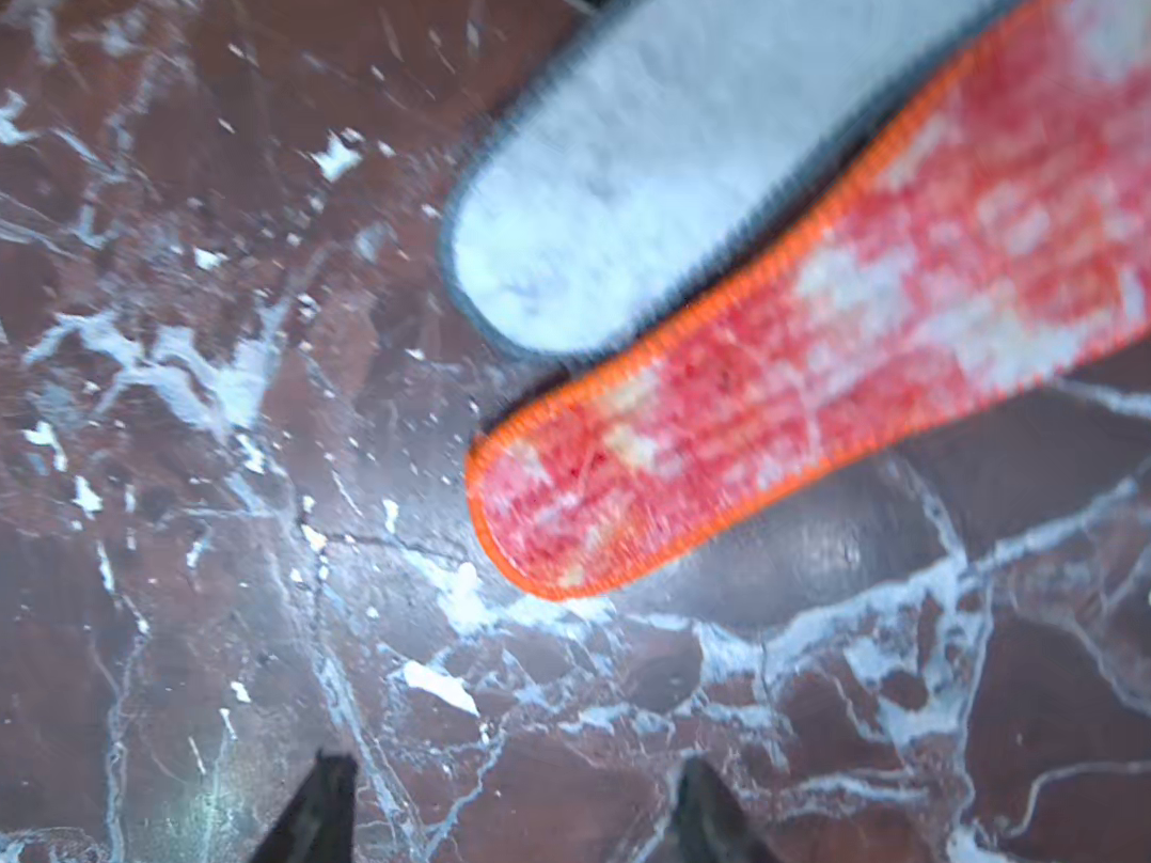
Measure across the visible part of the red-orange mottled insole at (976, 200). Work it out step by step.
Physical size ≈ 6.8 cm
Opposite edges: (905, 112), (1100, 353)
Apparent size = √((1100 - 905)² + (353 - 112)²) = 310 px
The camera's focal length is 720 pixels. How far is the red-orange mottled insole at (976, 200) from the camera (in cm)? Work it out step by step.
Depth = focal length × physical size / apparent size = 720 × 6.8 / 310 = 15.8 cm
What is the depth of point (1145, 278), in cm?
16.0
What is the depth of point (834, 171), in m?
0.170
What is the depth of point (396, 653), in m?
0.237
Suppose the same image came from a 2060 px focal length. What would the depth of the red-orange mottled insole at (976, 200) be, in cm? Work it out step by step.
Depth = focal length × physical size / apparent size = 2060 × 6.8 / 310 = 45.2 cm
